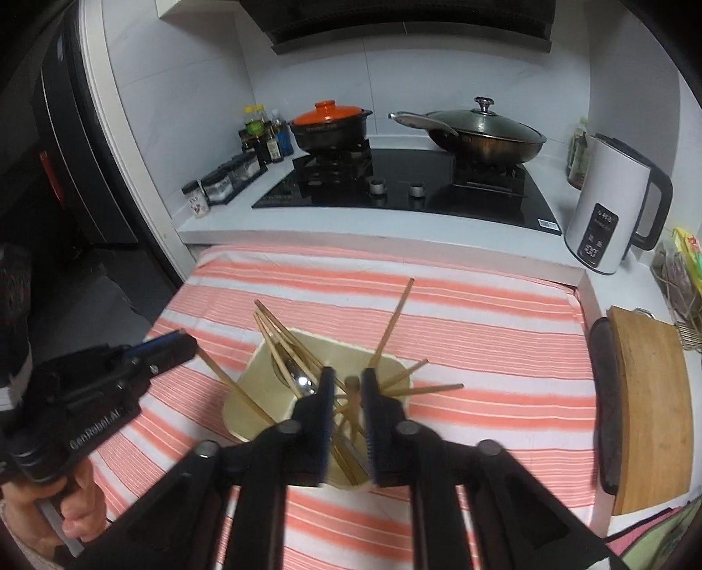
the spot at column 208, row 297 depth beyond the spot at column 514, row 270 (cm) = 11
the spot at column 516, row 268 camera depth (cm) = 42
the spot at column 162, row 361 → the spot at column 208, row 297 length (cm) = 44
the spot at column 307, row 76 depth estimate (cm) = 72
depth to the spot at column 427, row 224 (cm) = 49
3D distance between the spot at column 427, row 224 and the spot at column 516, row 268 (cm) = 19
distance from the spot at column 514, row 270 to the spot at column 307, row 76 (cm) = 94
